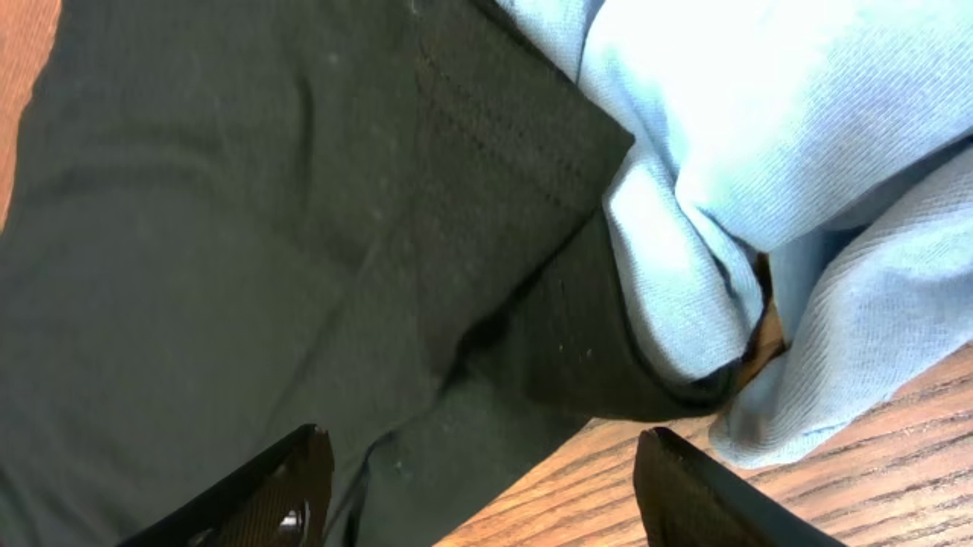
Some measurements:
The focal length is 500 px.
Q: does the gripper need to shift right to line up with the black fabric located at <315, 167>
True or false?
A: false
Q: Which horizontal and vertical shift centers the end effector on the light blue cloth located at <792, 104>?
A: right by 56 mm; up by 62 mm
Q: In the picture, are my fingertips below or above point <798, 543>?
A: above
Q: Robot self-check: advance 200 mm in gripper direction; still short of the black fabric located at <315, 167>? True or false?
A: false
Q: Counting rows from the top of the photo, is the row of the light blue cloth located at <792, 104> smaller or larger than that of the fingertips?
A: smaller
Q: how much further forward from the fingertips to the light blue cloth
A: 22 mm
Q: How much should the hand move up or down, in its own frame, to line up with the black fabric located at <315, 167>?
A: up by 29 mm
